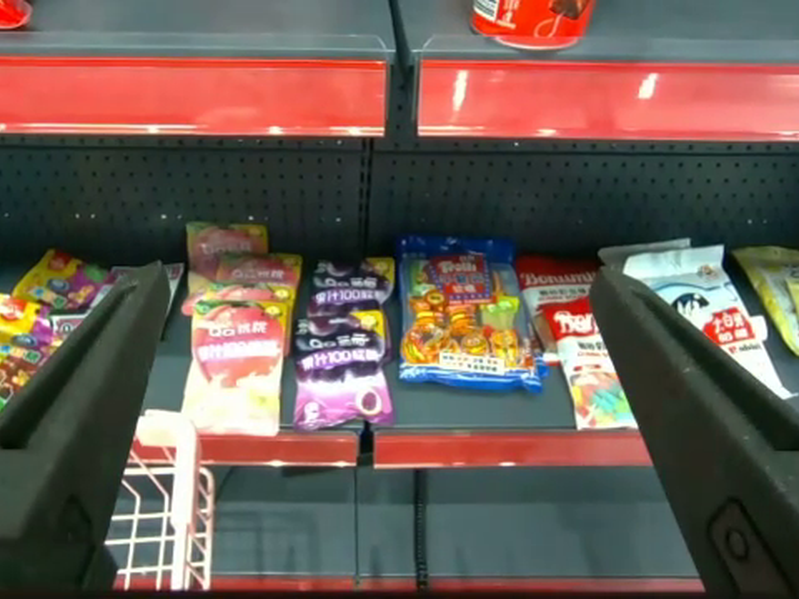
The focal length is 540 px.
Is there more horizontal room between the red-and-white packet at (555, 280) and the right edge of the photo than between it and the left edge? No
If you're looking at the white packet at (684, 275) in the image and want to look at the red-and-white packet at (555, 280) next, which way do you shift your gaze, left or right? Left
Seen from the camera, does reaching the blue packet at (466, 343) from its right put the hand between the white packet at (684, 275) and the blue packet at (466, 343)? Yes
